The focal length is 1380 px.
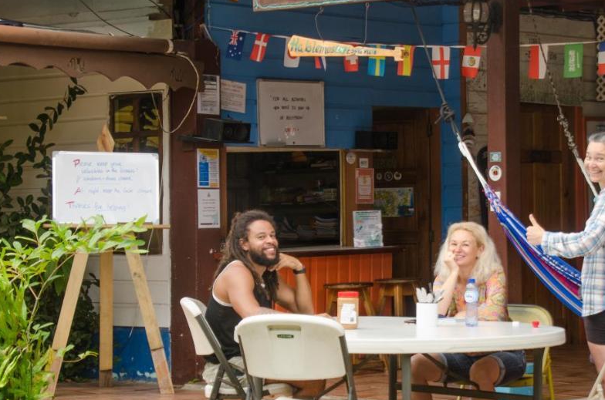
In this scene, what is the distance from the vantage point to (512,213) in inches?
304

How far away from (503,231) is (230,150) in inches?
92.1

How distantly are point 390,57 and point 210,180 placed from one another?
168cm

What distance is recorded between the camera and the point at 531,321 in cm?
648

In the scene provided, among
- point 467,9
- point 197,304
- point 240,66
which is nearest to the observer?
point 197,304

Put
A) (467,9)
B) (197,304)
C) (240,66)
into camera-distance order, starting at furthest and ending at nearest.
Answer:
(240,66) > (467,9) > (197,304)

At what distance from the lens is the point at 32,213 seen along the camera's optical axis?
32.6 ft

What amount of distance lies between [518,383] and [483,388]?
32cm

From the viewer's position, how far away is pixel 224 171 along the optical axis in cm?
939

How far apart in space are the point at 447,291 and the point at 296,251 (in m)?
3.56

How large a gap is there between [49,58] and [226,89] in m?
1.37

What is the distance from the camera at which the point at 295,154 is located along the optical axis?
993 cm

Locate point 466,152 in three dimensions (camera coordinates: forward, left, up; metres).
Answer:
(7.63, -0.91, 0.27)

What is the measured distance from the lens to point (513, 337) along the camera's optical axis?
5.39 m

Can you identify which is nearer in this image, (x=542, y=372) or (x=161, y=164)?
(x=542, y=372)

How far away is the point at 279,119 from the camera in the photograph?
31.7ft

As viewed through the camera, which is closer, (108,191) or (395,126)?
(108,191)

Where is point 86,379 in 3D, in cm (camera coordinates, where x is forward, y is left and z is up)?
(980, 153, -127)

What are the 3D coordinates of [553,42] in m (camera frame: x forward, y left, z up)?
(11.18, -2.04, 1.28)

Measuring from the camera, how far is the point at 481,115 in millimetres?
10769

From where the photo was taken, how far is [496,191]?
804cm

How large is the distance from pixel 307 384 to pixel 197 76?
3.70 metres

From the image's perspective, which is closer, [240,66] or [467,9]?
[467,9]
